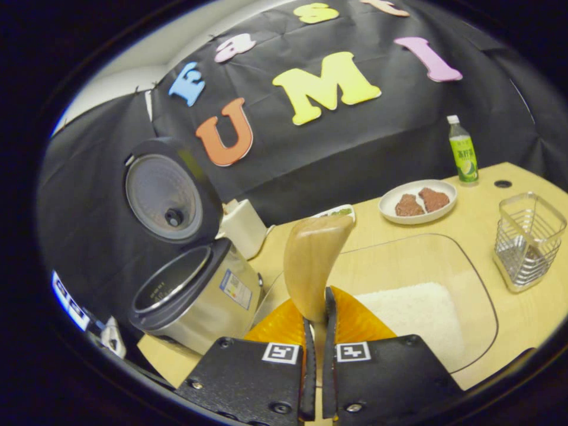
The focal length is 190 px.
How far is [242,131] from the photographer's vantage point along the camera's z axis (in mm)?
719

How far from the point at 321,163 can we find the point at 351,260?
0.45 m

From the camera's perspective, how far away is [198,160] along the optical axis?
83.9 cm

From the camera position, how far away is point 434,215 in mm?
288

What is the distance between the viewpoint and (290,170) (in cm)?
71.7

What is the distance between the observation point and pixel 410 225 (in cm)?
33.7

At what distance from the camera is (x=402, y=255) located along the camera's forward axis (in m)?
0.27

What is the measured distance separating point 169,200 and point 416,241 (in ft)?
1.51

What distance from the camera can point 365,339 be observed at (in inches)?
2.57

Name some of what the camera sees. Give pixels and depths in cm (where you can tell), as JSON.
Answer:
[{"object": "white box", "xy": [242, 227], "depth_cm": 53.1}, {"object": "table", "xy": [529, 319]}, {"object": "white plate", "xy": [418, 201], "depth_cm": 38.7}, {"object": "wooden spoon", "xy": [313, 260]}, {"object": "wire chopstick holder", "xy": [526, 239]}, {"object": "green bottle", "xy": [462, 151], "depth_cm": 28.7}]

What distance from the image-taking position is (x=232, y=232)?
0.51 m

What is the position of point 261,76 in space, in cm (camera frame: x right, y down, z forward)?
(-12.5, -64.4, 59.9)

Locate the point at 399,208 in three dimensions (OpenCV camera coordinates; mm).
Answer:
(271, -13, 390)

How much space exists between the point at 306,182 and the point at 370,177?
0.783ft

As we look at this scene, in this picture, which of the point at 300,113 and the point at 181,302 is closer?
the point at 181,302

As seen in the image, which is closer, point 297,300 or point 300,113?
point 297,300

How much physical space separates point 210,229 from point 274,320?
0.24m

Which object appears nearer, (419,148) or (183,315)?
(183,315)
